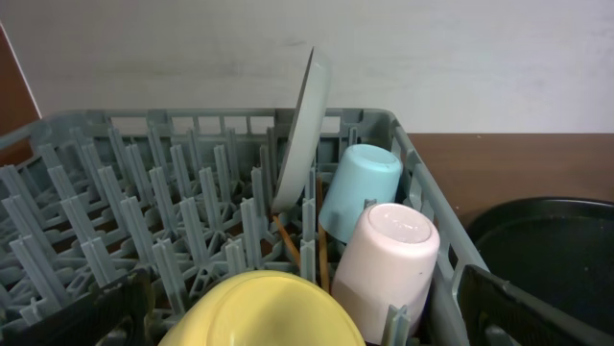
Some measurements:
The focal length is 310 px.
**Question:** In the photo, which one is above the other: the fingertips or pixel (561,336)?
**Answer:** the fingertips

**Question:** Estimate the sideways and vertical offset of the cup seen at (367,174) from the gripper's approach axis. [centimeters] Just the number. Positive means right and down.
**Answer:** (5.6, 5.5)

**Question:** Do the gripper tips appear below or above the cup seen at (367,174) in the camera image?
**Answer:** below

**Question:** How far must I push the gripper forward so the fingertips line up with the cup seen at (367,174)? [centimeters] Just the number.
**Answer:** 18.6

